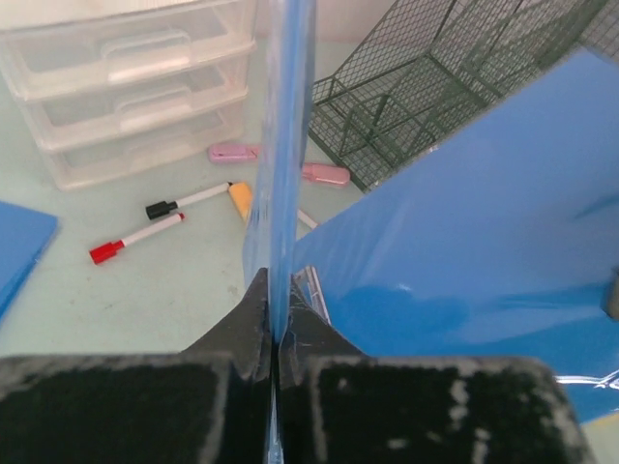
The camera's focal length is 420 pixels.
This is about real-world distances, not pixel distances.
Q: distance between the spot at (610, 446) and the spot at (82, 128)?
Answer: 62.1 cm
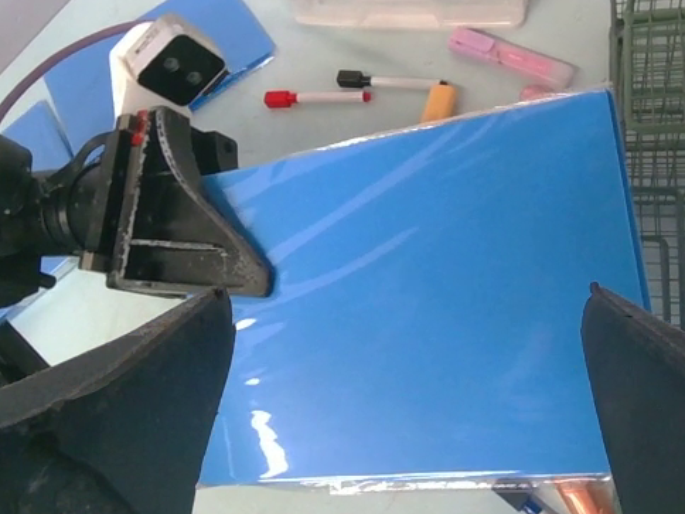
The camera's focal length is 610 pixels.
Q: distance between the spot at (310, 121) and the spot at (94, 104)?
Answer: 24.9 cm
